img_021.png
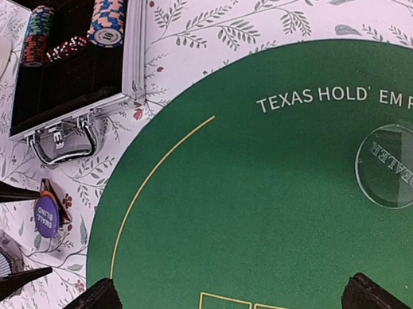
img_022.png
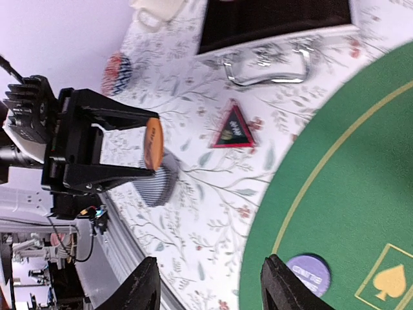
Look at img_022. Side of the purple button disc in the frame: right.
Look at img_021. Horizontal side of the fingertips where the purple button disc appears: left
